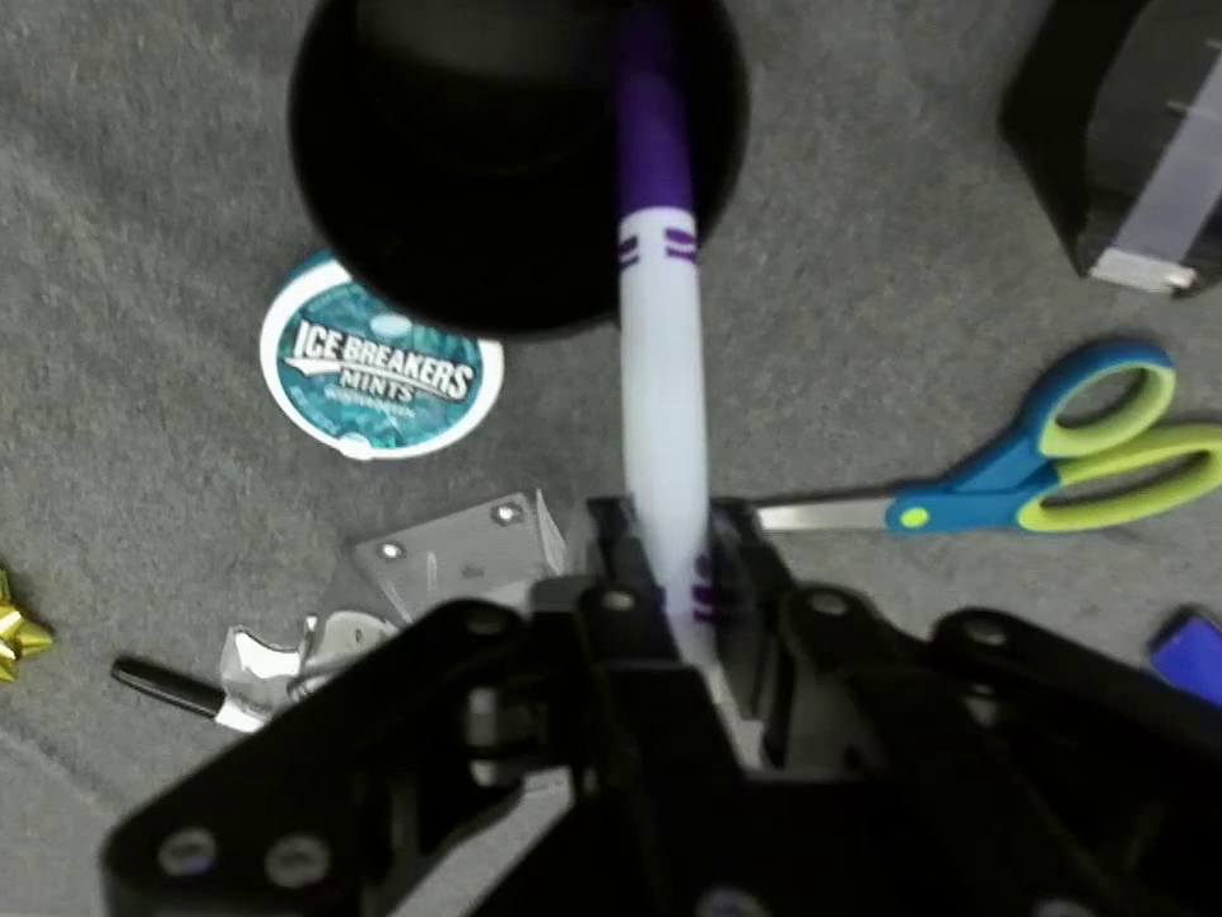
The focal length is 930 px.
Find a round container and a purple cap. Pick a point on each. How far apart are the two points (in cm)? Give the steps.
Round container: at (386, 383), depth ≈ 30.8 cm
Purple cap: at (652, 125), depth ≈ 18.4 cm
Gap across the image ≈ 8.0 cm
Depth gap = 30.8 - 18.4 = 12.4 cm
Total distance = √(gap across the image² + depth gap²) = √(8.0² + 12.4²) = 14.8 cm
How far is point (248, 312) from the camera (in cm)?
31.0
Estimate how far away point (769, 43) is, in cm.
25.5
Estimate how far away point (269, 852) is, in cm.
8.3
